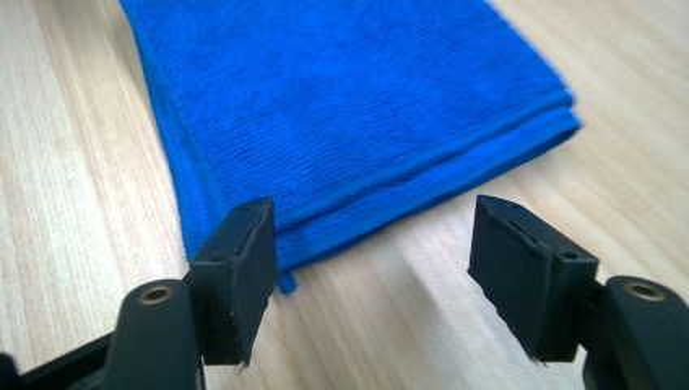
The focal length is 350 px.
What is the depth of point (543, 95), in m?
0.139
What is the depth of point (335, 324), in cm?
11.5
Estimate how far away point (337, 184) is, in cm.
12.5
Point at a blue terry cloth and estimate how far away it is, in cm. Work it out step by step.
Location: (348, 108)
Endpoints: (164, 146), (551, 146)
Size in the image = 551 − 164 = 387 px
Physical size ≈ 15.2 cm
Depth = focal length × physical size / size in the image = 350 × 15.2 / 387 = 13.7 cm
